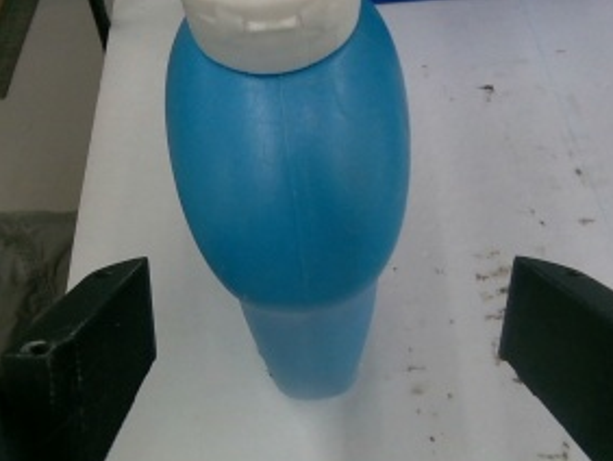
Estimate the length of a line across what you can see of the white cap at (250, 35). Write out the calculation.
True span ≈ 2.9 cm
Opposite edges: (194, 35), (348, 35)
Span in the image = 348 - 194 = 154 px
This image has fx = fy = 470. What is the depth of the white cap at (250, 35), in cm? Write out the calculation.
Depth = focal length · true span / span in the image = 470 · 2.9 / 154 = 8.9 cm
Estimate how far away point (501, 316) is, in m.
0.232
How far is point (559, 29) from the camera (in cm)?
30.7
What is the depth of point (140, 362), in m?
0.091
